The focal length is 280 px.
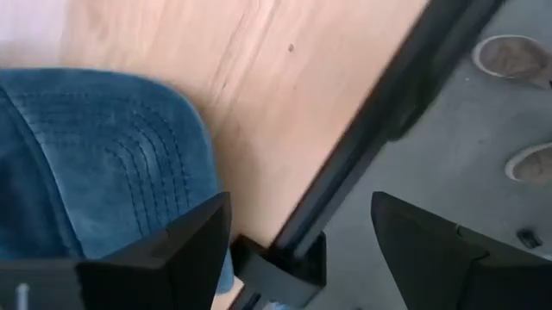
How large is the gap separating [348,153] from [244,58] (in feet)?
0.232

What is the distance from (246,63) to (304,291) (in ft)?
0.465

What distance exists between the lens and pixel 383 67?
5.02 inches

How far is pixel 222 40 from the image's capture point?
133 millimetres

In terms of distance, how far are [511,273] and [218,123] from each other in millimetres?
129

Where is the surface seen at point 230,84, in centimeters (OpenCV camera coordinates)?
(-2.4, -3.7, 14.0)

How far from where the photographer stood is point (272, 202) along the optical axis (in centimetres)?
16.2

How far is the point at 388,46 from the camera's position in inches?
4.88

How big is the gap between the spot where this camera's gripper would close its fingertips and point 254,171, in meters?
0.053

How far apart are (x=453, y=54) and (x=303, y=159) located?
83 millimetres

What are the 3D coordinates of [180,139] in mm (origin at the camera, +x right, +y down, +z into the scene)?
(-47, -9, 134)

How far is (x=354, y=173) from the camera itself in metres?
0.149

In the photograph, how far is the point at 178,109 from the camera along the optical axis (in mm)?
133

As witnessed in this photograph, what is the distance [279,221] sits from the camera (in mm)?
166

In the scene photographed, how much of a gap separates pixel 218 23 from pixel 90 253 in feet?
0.444

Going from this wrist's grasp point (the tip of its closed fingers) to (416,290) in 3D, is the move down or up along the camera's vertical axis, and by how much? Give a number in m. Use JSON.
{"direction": "down", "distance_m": 0.019}

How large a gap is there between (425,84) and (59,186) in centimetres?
18.4

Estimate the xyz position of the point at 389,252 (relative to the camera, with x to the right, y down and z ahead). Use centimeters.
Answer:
(3.7, 3.2, 9.3)

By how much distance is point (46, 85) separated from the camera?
131 millimetres

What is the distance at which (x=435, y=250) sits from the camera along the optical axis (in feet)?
0.230

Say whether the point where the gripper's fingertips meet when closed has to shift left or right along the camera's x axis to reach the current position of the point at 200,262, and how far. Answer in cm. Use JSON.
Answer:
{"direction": "left", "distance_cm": 3.1}

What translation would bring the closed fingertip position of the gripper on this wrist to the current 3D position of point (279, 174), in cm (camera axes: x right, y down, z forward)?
(-1.0, -1.0, 4.5)
